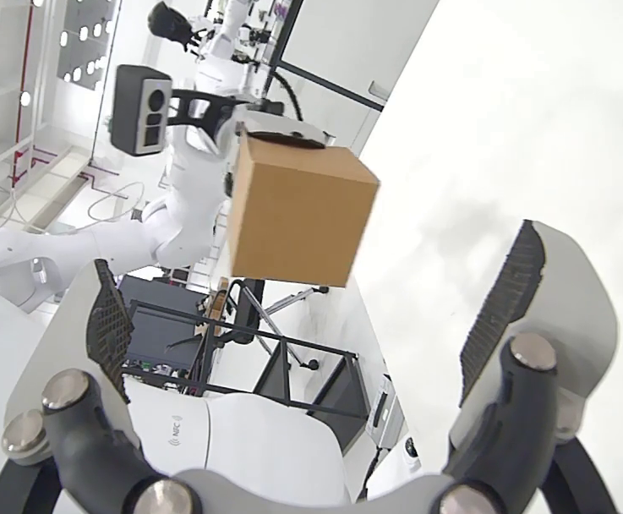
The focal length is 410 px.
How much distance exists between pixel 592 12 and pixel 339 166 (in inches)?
13.71

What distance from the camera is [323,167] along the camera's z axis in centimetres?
25.3

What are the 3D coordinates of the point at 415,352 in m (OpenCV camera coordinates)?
(0.124, 0.119, 0.499)

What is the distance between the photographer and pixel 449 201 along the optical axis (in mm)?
522

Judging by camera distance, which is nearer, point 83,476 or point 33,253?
point 83,476

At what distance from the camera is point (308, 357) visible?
2.393m

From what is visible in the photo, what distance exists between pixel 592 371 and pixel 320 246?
199mm

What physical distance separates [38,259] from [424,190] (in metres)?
0.552

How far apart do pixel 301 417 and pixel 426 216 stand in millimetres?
328

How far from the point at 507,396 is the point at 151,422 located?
0.476 meters

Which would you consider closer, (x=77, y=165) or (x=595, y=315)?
(x=595, y=315)

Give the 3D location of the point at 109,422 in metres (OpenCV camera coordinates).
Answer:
(-0.037, 0.030, 0.075)

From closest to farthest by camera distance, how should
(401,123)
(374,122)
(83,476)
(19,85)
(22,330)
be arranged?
(83,476) < (22,330) < (401,123) < (374,122) < (19,85)

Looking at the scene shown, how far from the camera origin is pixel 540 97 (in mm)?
418

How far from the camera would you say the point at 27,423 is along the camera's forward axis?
7.8 centimetres

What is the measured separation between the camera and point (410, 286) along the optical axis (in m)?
0.550

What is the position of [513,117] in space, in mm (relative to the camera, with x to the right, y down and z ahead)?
(231, -161, 451)

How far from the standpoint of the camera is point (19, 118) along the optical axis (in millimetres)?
5681

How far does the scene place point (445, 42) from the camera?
65.4 centimetres

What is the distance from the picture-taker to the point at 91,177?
5.955m

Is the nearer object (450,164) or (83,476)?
(83,476)

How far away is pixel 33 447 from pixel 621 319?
346 millimetres

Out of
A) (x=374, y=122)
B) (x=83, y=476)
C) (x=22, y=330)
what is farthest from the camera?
(x=374, y=122)
